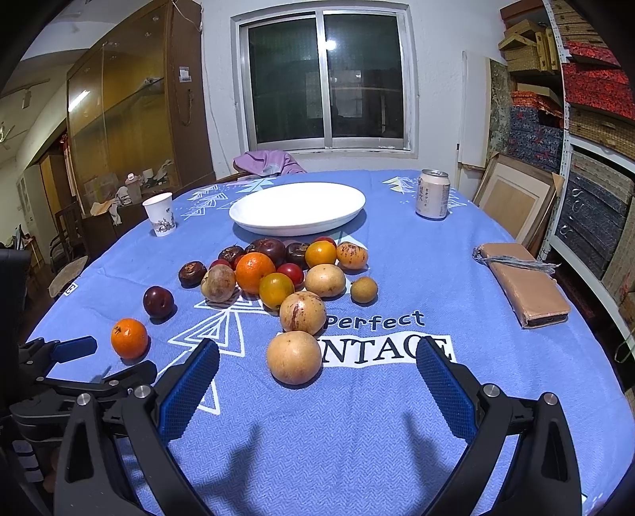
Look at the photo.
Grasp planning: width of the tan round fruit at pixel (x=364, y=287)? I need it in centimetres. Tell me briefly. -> Around 2.8cm across.
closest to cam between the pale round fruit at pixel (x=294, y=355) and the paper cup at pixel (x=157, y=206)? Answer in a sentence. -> The pale round fruit is in front.
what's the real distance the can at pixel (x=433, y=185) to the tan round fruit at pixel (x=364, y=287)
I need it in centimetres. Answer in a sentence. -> My estimate is 28.0cm.
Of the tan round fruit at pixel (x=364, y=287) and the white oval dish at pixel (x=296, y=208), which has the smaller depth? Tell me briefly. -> Closer: the tan round fruit
